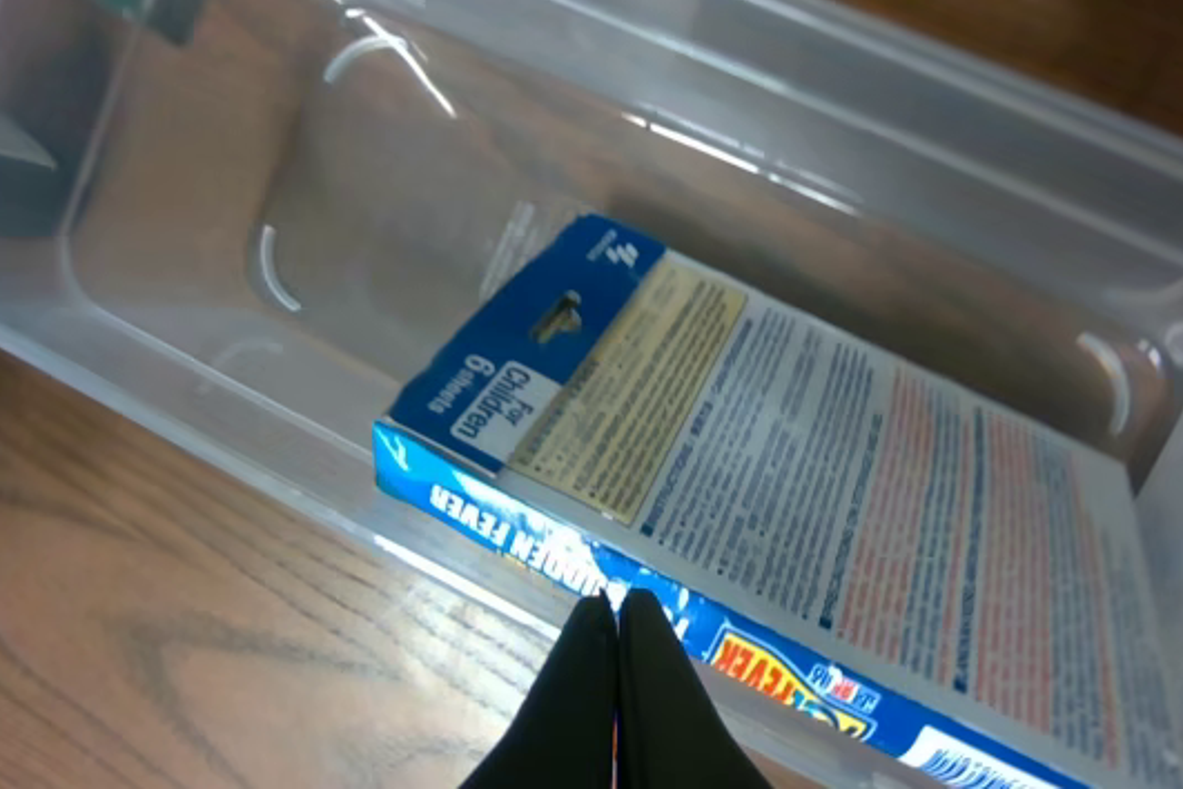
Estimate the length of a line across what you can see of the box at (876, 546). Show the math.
Actual size ≈ 17.1 cm
Endpoints: (452, 339), (1167, 688)
Apparent size = √((1167 − 452)² + (688 − 339)²) = 796 px
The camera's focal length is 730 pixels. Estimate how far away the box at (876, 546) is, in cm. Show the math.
Depth = focal length × actual size ÷ apparent size = 730 × 17.1 ÷ 796 = 15.7 cm
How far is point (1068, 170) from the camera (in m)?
0.213
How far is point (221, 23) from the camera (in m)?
0.256
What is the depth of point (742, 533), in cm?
15.1
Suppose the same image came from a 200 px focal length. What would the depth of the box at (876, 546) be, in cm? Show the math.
Depth = focal length × actual size ÷ apparent size = 200 × 17.1 ÷ 796 = 4.3 cm
